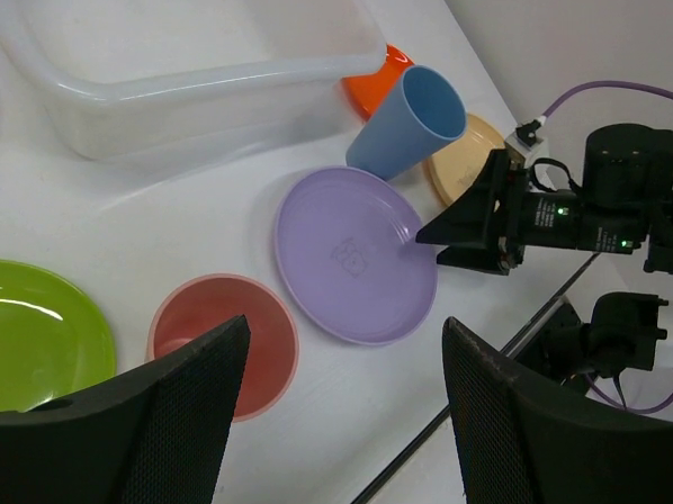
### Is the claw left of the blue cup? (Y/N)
Y.

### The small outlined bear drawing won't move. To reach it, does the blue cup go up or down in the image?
down

